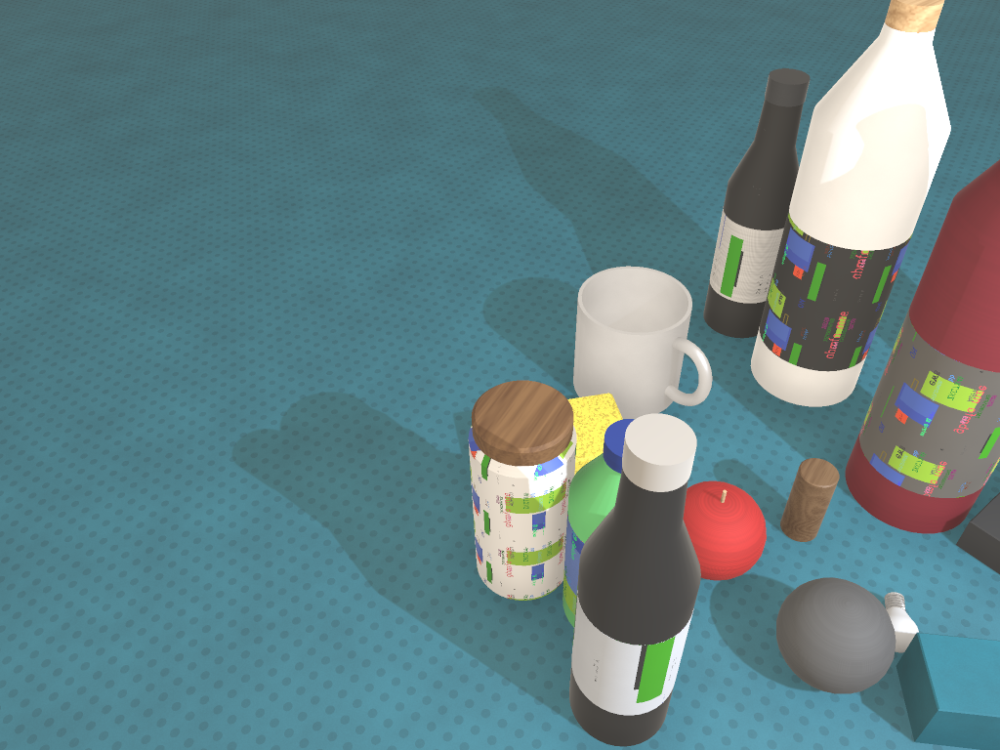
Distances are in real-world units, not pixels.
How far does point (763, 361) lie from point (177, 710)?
0.508 metres

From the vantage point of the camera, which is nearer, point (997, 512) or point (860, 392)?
point (997, 512)

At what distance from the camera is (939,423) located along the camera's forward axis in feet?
1.713

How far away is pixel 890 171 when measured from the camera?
0.538m

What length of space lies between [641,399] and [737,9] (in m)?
0.999

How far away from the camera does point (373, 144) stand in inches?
41.20

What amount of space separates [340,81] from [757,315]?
75.0cm

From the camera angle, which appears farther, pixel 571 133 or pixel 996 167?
pixel 571 133

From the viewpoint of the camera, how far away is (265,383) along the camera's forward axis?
2.357 feet

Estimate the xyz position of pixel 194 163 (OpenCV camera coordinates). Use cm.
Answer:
(-37.8, -26.2, 101.7)

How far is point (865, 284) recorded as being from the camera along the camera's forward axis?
23.61 inches

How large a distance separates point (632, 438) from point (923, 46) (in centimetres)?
35.2

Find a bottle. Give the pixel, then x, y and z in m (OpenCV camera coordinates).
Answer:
(854, 212), at (0.243, -0.111, 0.563)

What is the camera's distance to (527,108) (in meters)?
1.113

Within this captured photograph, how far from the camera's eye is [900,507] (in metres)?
0.579

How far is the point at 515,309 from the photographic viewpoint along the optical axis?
0.789m

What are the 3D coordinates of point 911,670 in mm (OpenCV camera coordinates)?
(245, 176, 490)

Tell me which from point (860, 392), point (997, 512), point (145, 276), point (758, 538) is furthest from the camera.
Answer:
point (145, 276)
